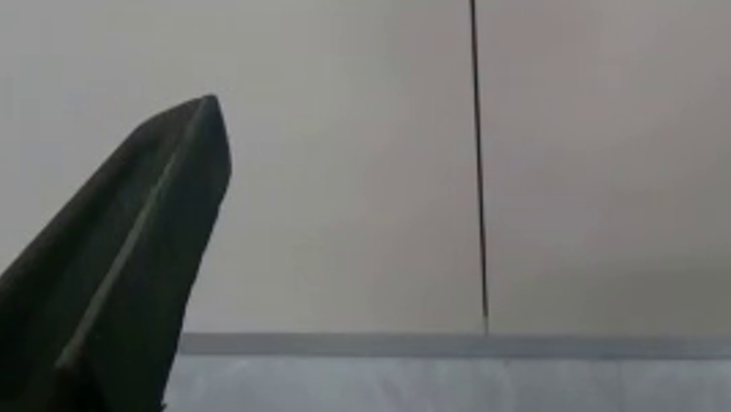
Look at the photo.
Question: Where along the depth axis is point column 702, row 45, counting from the camera?
Answer: 52.2 cm.

Question: Where along the depth axis is point column 45, row 88, counting from the camera?
Answer: 60.1 cm.

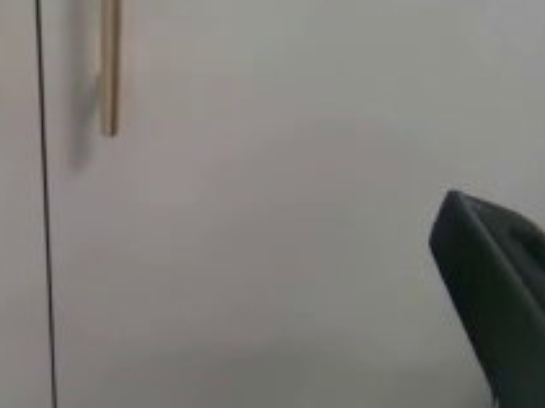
Question: Where along the depth axis is point column 27, row 383, counting from the camera?
Answer: 68.1 cm.

Question: Where along the depth axis is point column 11, row 55, counting from the camera?
Answer: 47.8 cm.

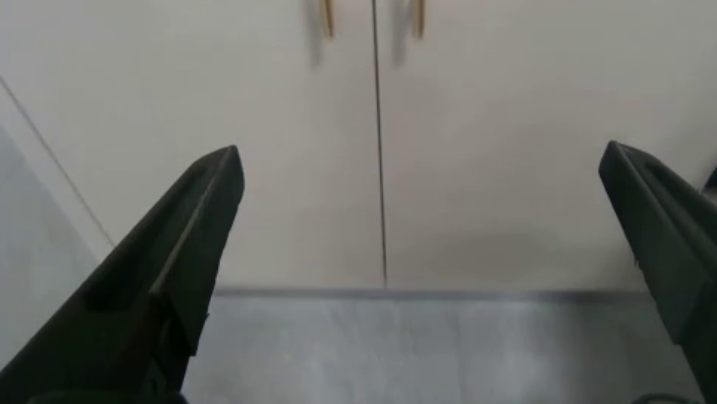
Question: Where along the depth axis is point column 392, row 397, counting from the camera?
Answer: 81.1 cm.

Question: Where along the depth axis is point column 300, row 60, counting from the camera?
Answer: 49.3 cm.

